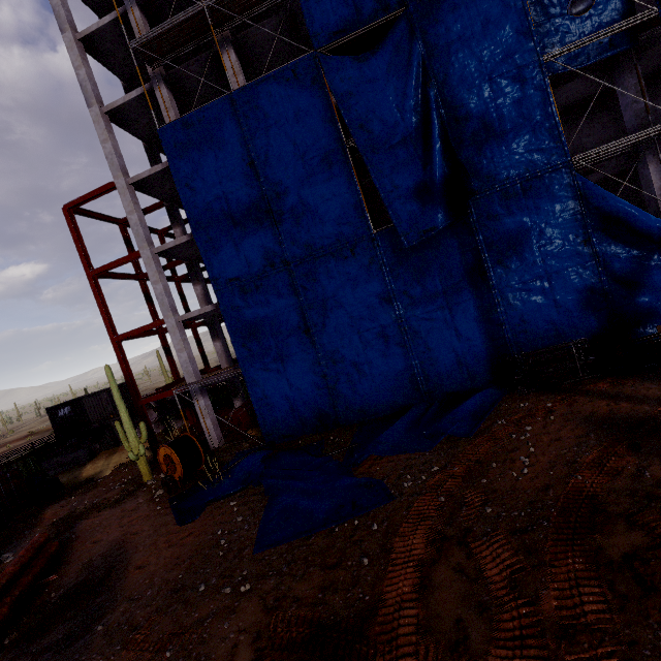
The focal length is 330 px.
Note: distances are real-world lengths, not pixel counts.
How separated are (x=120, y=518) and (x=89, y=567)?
307 centimetres

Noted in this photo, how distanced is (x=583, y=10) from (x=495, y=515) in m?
11.8

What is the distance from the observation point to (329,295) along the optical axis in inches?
592

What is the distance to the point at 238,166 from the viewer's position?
15.1 metres

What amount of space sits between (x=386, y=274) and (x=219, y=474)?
11581mm

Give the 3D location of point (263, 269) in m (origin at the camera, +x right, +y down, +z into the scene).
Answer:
(-3.11, -2.86, 15.41)

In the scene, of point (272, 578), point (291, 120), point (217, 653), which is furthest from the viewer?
point (291, 120)

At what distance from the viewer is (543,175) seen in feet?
42.9

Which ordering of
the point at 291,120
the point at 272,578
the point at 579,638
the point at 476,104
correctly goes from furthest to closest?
1. the point at 291,120
2. the point at 476,104
3. the point at 272,578
4. the point at 579,638

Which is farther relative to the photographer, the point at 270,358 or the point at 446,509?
the point at 270,358

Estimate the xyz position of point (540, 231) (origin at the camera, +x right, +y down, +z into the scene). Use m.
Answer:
(8.47, -3.98, 13.32)

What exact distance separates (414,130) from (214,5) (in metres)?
10.5

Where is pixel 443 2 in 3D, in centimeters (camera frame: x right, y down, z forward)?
(444, -1287, 1297)

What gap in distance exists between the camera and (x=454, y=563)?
21.3 ft

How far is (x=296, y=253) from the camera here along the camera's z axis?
15.1 m

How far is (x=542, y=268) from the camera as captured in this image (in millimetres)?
13453

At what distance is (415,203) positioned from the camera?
13.6 m

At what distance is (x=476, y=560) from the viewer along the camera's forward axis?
6.38 m

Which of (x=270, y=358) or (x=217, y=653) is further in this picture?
(x=270, y=358)

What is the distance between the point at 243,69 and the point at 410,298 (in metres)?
15.9

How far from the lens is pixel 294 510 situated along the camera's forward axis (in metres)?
9.98

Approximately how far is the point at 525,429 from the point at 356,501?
5674mm

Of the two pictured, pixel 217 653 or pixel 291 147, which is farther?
pixel 291 147
